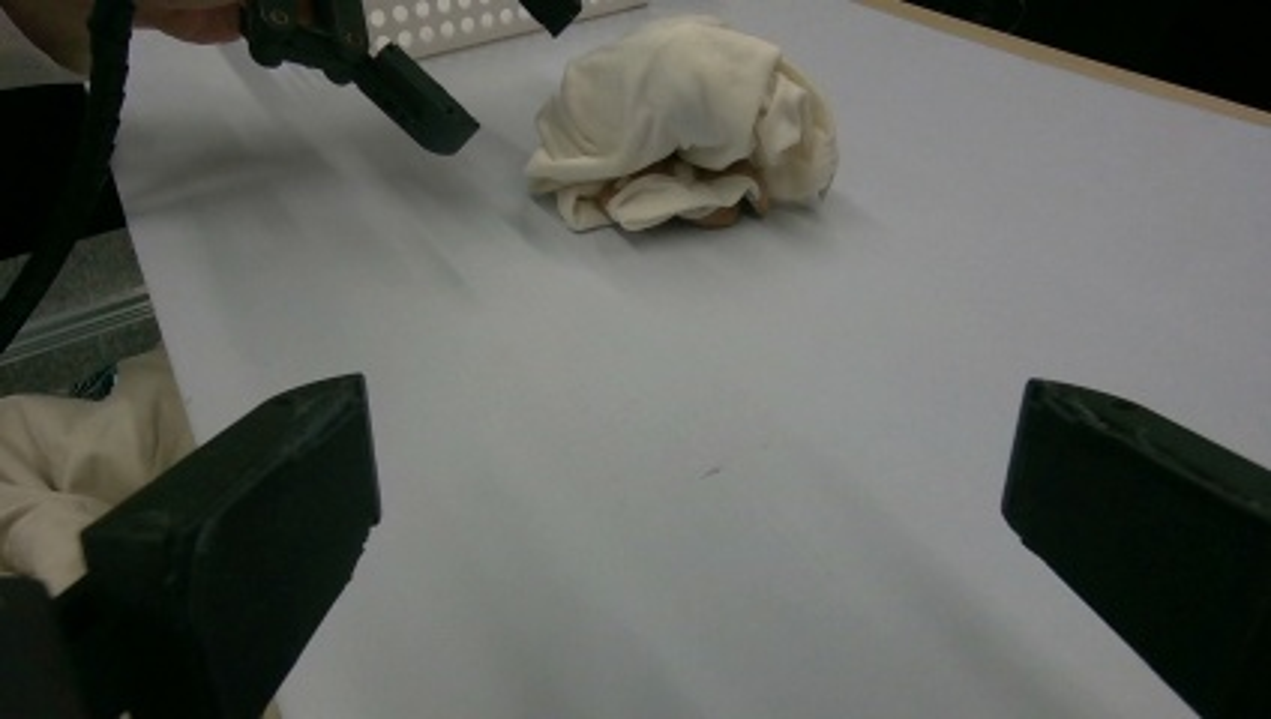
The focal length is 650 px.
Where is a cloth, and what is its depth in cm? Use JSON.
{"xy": [681, 124], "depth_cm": 24.4}
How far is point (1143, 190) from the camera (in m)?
0.31
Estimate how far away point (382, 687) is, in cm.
15.3
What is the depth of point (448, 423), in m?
0.21
